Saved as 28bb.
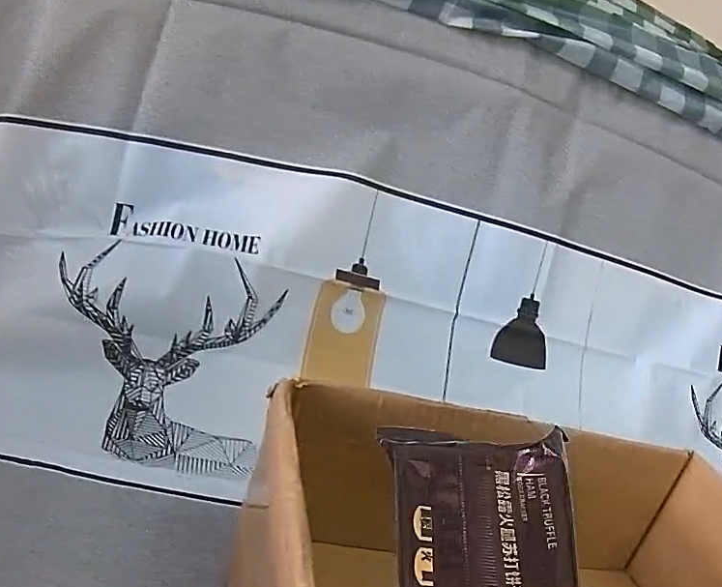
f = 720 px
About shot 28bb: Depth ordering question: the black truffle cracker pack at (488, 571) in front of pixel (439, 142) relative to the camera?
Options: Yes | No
Yes
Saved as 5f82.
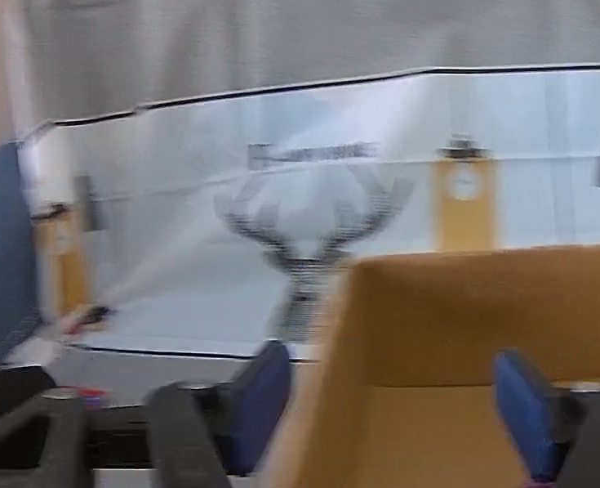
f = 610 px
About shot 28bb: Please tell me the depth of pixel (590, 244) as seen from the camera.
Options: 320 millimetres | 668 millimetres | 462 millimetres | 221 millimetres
668 millimetres
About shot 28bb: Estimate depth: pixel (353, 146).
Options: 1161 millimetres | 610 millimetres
610 millimetres
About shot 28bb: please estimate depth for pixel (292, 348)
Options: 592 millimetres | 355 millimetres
592 millimetres
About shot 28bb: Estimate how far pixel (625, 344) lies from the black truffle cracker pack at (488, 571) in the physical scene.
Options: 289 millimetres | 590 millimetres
590 millimetres
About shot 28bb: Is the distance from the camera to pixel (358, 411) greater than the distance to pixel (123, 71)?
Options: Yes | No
No
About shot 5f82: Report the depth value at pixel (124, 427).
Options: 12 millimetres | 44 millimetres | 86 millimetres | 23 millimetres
86 millimetres
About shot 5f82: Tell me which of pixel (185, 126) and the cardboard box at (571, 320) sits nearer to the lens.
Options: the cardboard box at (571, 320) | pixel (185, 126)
the cardboard box at (571, 320)
